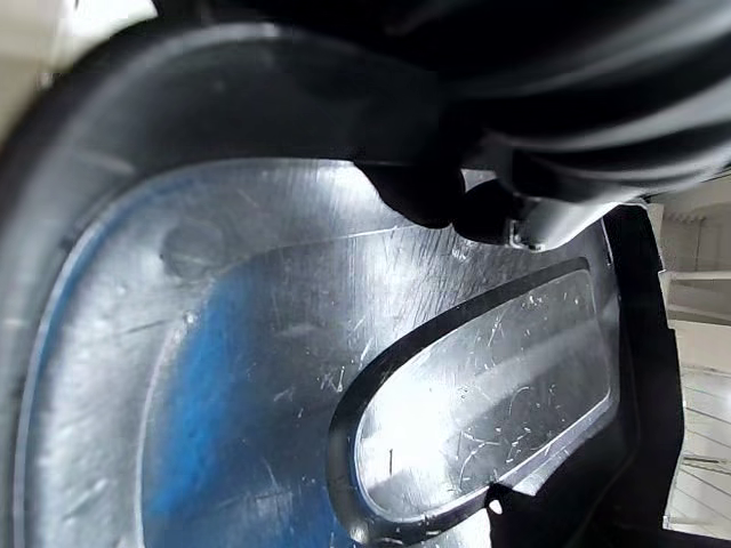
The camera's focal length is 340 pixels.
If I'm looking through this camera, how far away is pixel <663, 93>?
about 4.7 centimeters

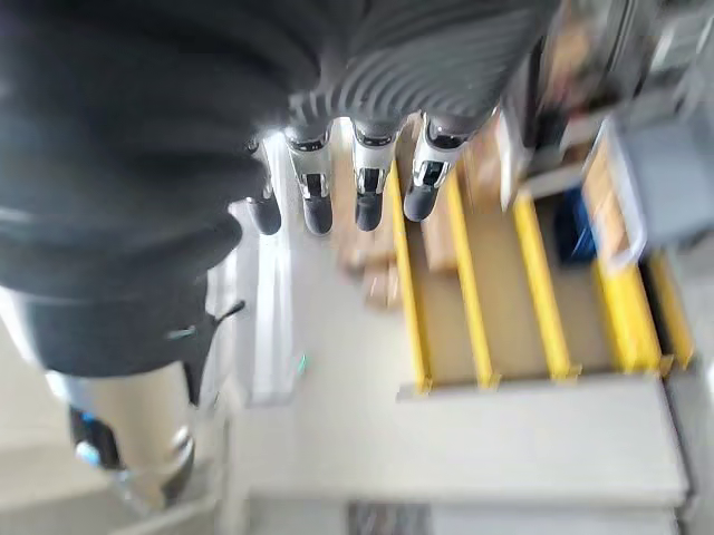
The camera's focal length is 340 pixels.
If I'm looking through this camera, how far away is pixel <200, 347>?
about 16.5 centimeters

